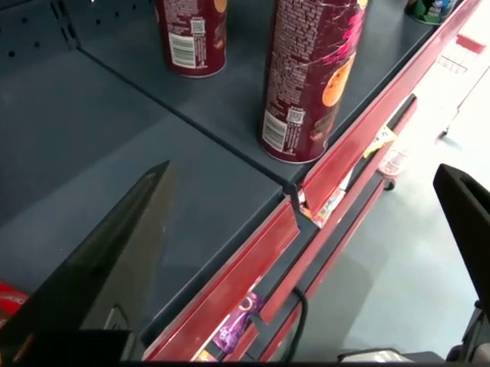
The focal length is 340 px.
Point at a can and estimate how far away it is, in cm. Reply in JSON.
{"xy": [317, 24], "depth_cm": 21.4}
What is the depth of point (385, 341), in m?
1.142
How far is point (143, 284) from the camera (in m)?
0.097
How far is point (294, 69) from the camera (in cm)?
24.2
